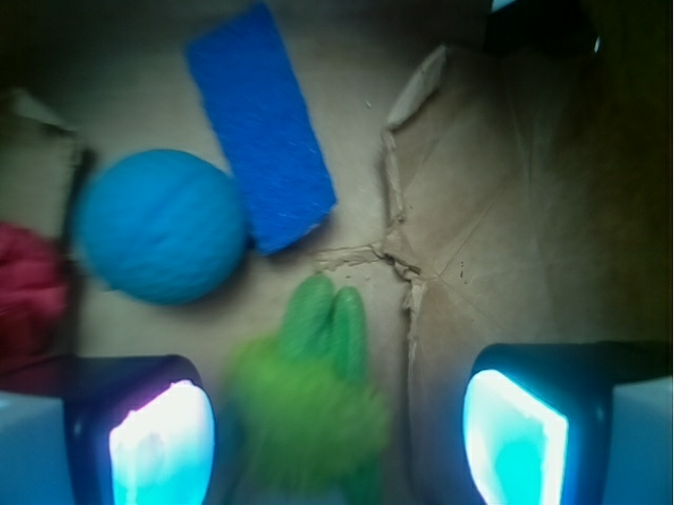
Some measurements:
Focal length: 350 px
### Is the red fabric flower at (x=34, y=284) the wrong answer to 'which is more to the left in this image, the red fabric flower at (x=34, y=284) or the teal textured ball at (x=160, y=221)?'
No

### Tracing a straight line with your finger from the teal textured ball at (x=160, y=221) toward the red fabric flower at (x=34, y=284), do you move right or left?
Left

